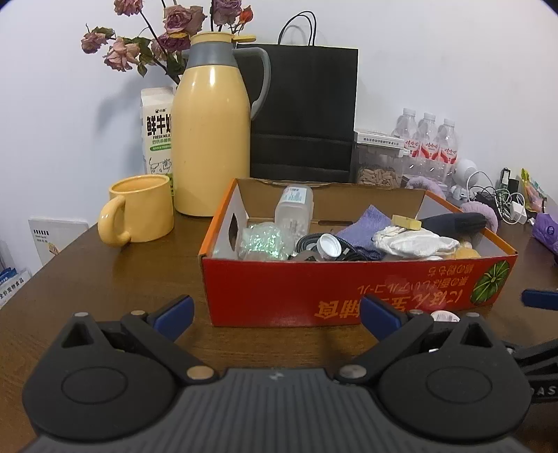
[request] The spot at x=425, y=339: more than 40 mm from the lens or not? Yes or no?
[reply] yes
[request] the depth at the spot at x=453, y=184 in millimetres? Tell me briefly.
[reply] Around 600 mm.
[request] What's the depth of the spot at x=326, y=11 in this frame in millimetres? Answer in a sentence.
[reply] I'd estimate 453 mm.
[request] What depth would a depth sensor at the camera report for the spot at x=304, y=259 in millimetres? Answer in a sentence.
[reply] That's 245 mm.
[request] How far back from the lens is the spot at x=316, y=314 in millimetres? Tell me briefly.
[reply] Roughly 202 mm from the viewpoint.
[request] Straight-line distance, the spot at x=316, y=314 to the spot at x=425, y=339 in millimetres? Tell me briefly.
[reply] Straight line: 128 mm.
